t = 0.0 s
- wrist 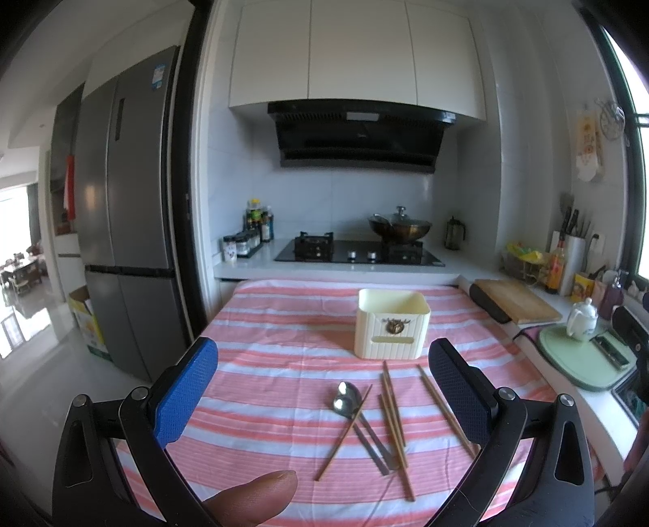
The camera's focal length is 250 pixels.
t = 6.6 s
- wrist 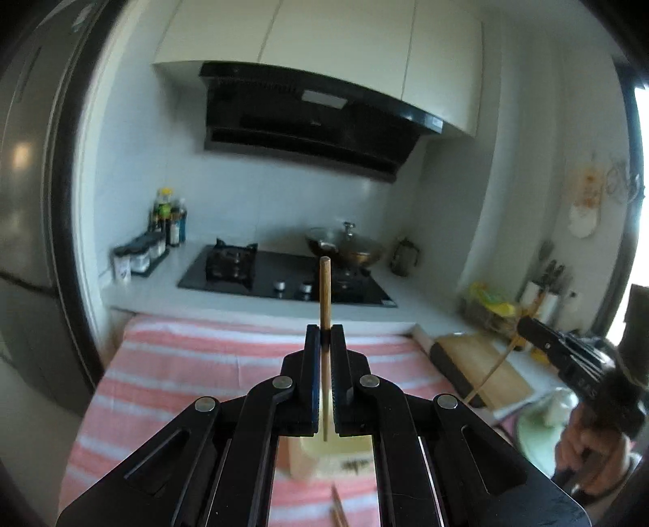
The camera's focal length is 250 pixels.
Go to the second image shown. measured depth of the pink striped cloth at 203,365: 499 mm
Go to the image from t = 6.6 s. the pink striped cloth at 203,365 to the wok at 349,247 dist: 600 mm
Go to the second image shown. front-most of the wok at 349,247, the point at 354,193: The wok at 349,247
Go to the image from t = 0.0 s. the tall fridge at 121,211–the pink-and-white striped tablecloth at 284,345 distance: 1009 mm
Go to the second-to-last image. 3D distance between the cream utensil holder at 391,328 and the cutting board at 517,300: 491 mm
